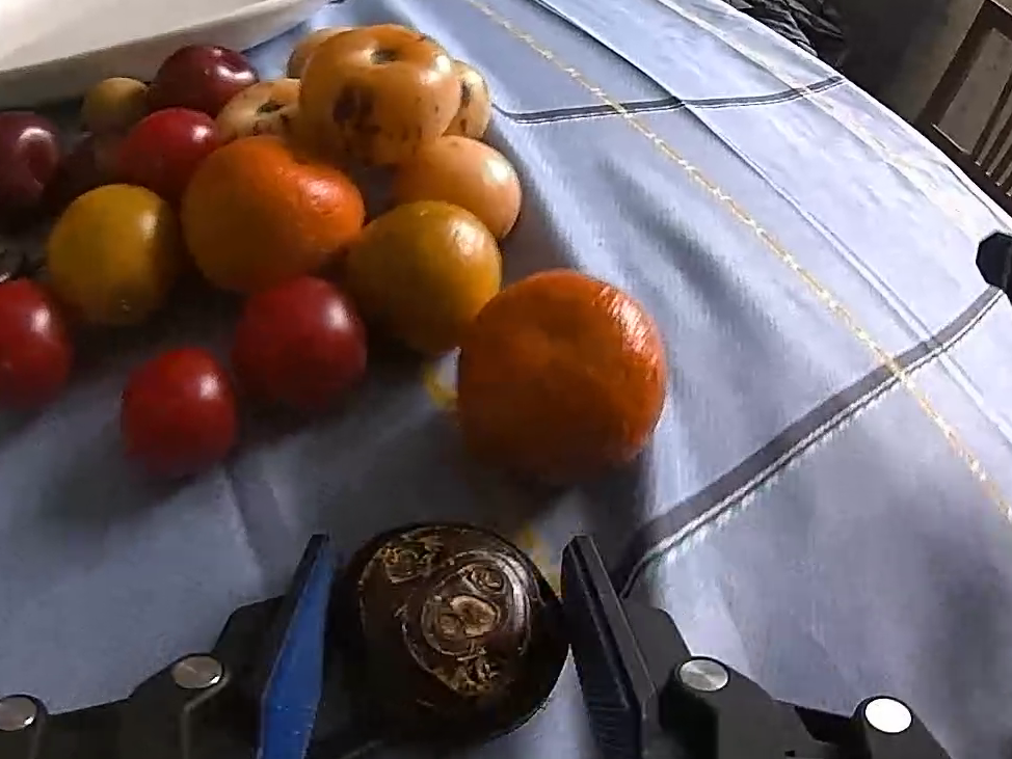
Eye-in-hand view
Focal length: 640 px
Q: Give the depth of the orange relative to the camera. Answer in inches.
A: The orange has a depth from the camera of 4.4 inches.
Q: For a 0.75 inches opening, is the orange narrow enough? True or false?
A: False
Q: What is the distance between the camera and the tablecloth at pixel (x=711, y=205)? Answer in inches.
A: The distance between the lens and the tablecloth is 8.5 inches.
